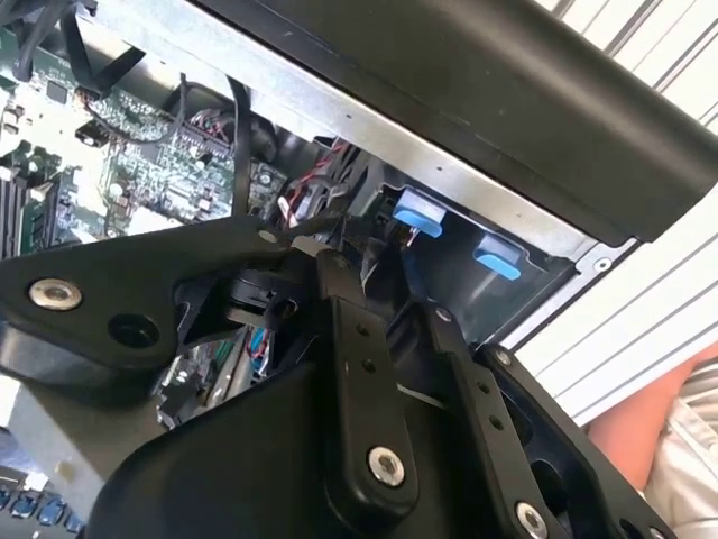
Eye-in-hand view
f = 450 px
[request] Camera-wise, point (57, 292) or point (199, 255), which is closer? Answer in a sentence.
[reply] Looking at point (57, 292) and point (199, 255), what sits nearer the lens is point (57, 292).
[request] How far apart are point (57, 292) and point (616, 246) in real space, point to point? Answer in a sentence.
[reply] distance from point (57, 292) to point (616, 246) is roughly 14.0 cm
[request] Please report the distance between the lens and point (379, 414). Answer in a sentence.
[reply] From the lens, point (379, 414) is about 7.2 cm away.
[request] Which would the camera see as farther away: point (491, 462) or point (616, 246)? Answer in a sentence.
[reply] For point (491, 462) versus point (616, 246), the deeper object is point (616, 246).
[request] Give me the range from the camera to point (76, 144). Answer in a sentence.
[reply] The camera is separated from point (76, 144) by 28.1 cm.
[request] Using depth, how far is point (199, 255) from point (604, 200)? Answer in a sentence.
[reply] The distance separating point (199, 255) and point (604, 200) is roughly 10.7 cm.
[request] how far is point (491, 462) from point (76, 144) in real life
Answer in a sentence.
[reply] As the crow flies, point (76, 144) to point (491, 462) is 31.1 cm.
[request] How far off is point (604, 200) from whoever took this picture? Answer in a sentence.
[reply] Point (604, 200) has a depth from the camera of 12.3 cm.
